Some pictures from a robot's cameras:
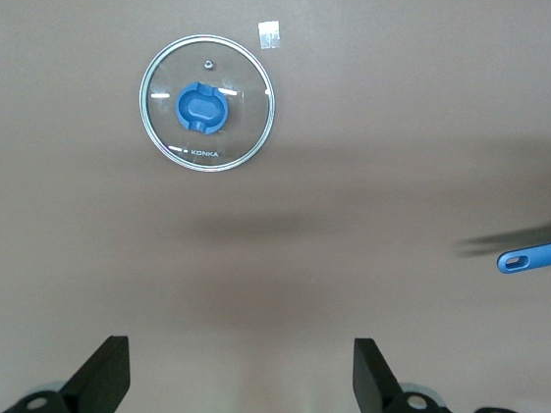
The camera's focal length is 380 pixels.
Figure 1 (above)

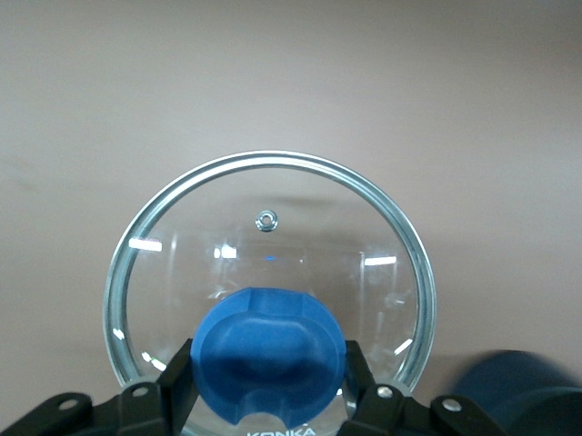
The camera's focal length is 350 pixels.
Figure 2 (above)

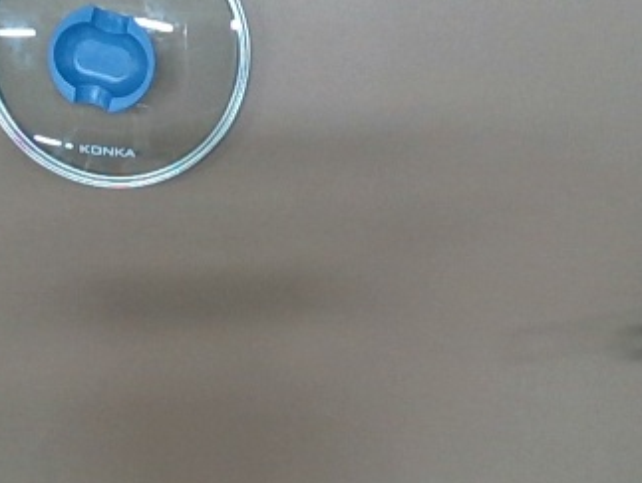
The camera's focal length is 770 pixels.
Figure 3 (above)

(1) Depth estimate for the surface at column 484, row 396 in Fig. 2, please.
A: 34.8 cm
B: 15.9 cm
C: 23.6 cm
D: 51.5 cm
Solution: A
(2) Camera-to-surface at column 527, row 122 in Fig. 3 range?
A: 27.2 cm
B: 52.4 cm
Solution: B
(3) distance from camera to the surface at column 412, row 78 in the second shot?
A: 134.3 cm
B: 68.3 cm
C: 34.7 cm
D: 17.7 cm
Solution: C
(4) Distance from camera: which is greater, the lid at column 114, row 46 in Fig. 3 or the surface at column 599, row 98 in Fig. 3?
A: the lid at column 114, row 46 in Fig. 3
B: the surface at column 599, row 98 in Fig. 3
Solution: B
